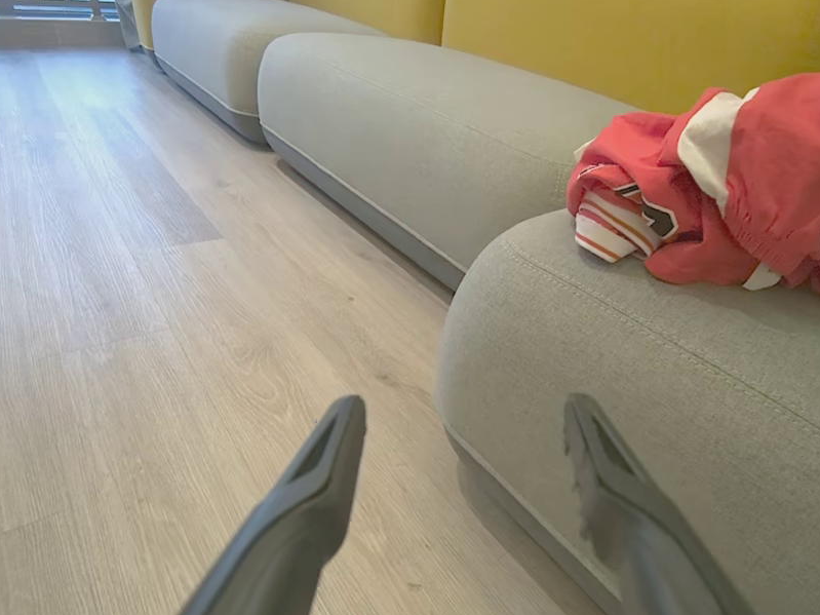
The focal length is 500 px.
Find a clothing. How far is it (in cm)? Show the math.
Location: (730, 192)
Endpoints: (729, 284), (774, 81)
Apparent size = sqrt((774 - 729)^2 + (284 - 81)^2) = 208 px
Actual size: about 13.9 cm
Distance = focal length * actual size / apparent size = 500 * 13.9 / 208 = 33.4 cm
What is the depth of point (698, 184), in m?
0.357
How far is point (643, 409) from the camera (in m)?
0.362
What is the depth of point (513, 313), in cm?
44.5
